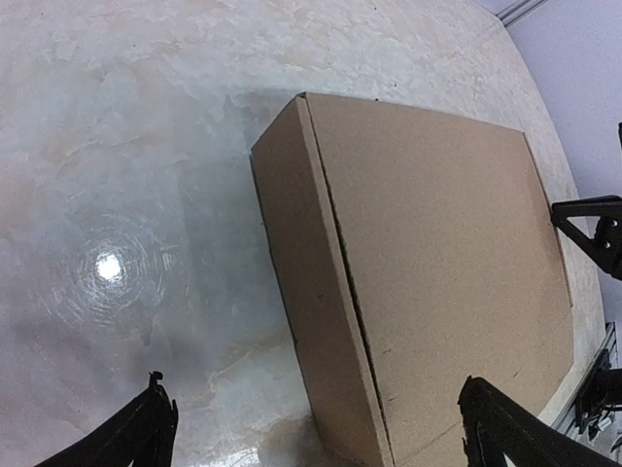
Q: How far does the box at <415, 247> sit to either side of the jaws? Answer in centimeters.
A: It comes to 5.1cm right.
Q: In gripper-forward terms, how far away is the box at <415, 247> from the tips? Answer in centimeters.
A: I'd say 8.4cm.
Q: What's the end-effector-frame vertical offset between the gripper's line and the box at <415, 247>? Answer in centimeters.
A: Estimate: 0.8cm up.
